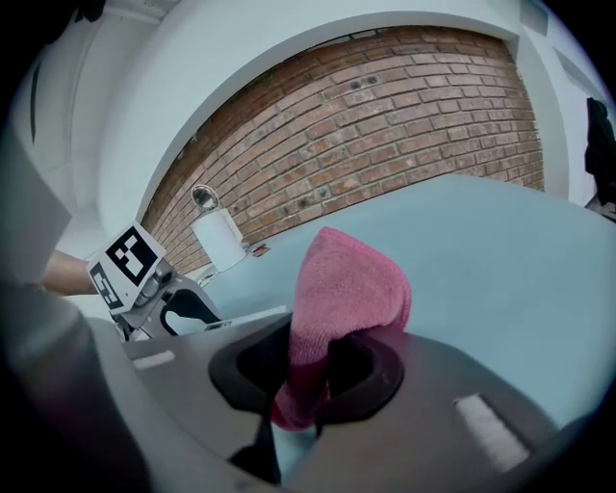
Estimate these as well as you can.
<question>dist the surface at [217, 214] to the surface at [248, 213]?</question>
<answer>Close to 18.6 centimeters.</answer>
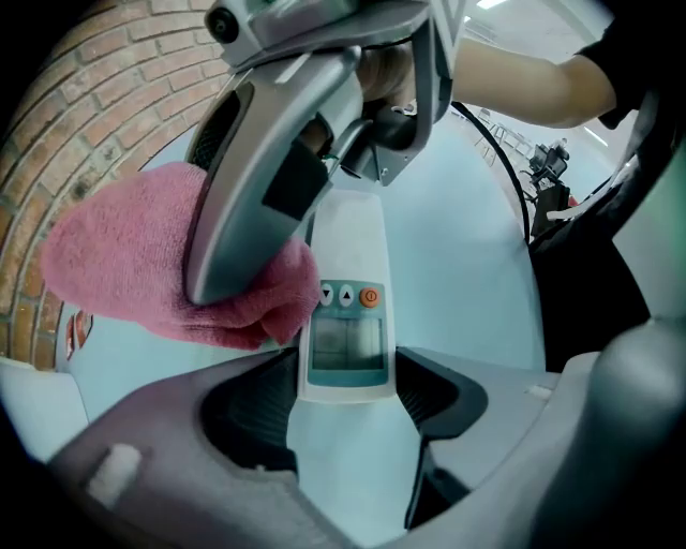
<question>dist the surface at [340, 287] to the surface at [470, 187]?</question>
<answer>Close to 27.1 centimeters.</answer>
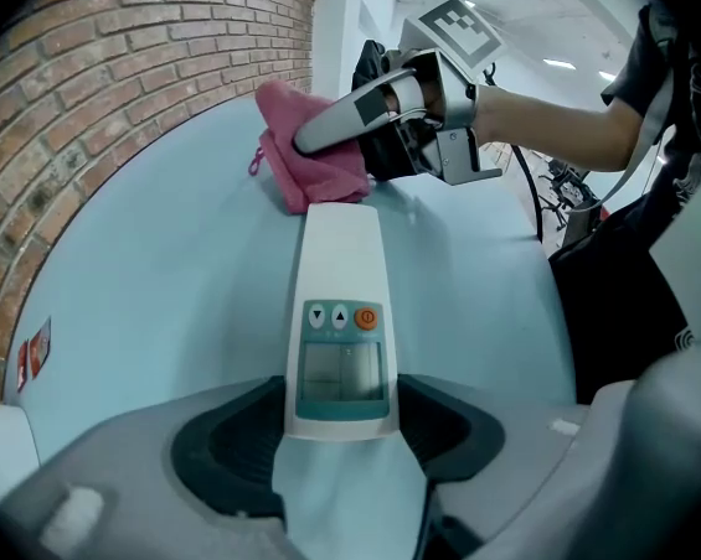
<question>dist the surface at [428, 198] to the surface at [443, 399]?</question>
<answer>Close to 20.0 centimeters.</answer>
